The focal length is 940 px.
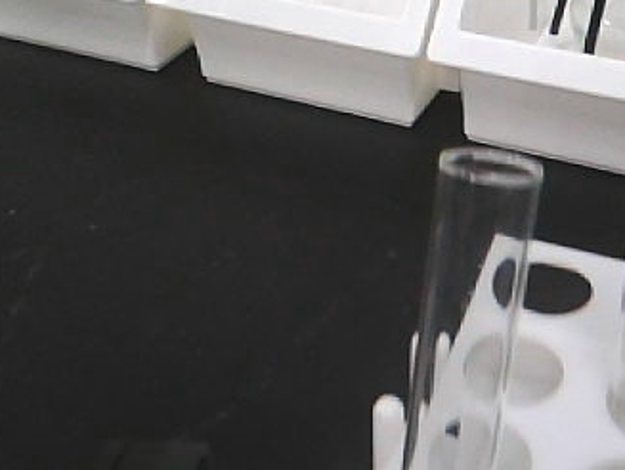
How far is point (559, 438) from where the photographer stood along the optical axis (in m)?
0.20

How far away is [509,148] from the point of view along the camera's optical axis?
484 millimetres

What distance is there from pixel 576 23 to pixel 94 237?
284mm

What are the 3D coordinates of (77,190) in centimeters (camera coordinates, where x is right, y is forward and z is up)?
(-11.1, 47.3, 2.1)

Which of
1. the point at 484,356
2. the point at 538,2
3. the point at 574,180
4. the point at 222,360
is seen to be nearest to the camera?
the point at 484,356

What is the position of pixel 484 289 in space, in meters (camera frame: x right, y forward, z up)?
(0.028, 0.153, -0.009)

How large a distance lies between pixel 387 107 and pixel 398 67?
0.03 meters

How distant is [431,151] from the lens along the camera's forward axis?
1.587 feet

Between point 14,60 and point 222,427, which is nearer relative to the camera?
point 222,427

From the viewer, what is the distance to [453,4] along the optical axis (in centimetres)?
44.6

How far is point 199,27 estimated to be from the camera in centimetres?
52.7

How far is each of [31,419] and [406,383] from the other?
13.5 cm

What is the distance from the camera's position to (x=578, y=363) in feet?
0.73

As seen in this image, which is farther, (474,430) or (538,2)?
(538,2)

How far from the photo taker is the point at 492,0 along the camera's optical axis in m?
0.48

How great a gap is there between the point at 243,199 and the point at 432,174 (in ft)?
0.30

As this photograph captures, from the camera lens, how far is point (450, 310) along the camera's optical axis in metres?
0.15

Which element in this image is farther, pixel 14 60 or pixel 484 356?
pixel 14 60

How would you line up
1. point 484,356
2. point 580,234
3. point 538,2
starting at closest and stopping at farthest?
point 484,356, point 580,234, point 538,2

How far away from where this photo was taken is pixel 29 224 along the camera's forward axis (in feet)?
1.48

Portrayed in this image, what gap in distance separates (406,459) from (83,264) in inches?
11.21

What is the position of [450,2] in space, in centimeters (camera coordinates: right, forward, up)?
(6.5, 44.7, 11.0)

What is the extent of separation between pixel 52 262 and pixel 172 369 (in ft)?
0.30
